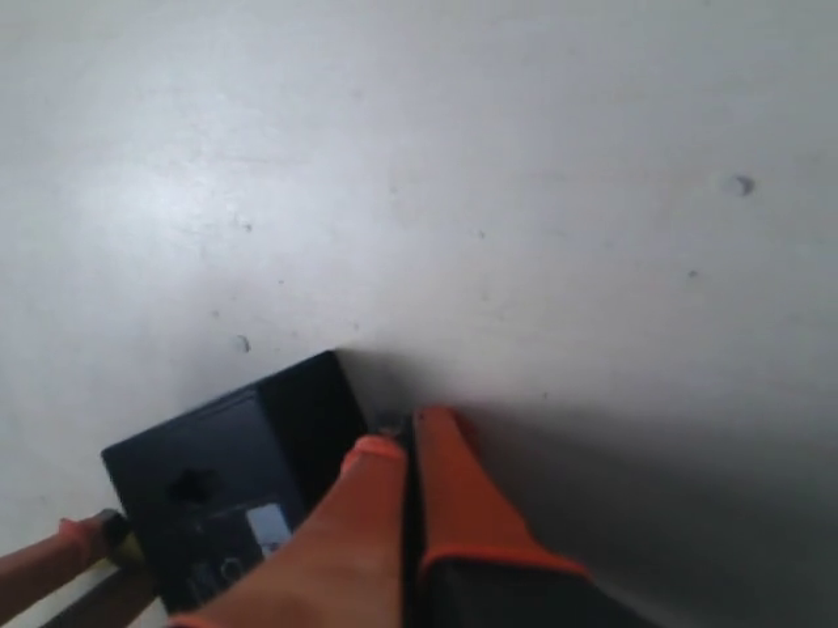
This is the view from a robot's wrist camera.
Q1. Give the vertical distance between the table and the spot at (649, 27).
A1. It's 0.000 metres up.

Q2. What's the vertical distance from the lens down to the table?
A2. It's 0.100 metres up.

